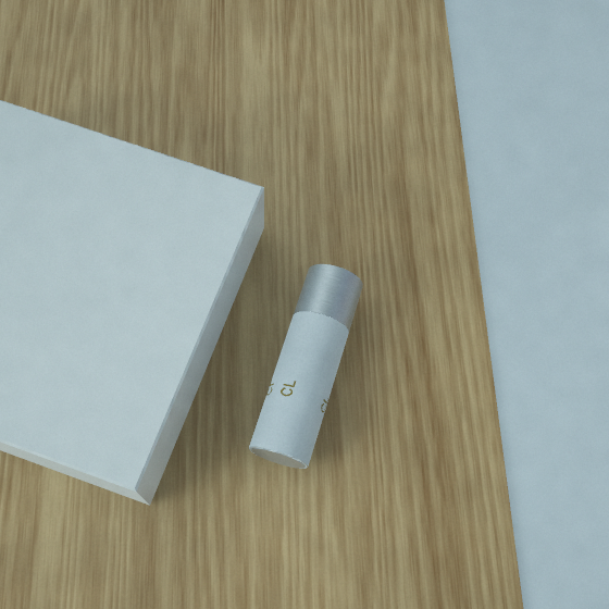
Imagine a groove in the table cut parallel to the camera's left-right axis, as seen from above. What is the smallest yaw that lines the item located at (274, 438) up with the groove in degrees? 73 deg.
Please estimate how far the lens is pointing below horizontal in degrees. 69 deg.
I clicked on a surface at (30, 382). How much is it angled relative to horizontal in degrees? 0 deg.
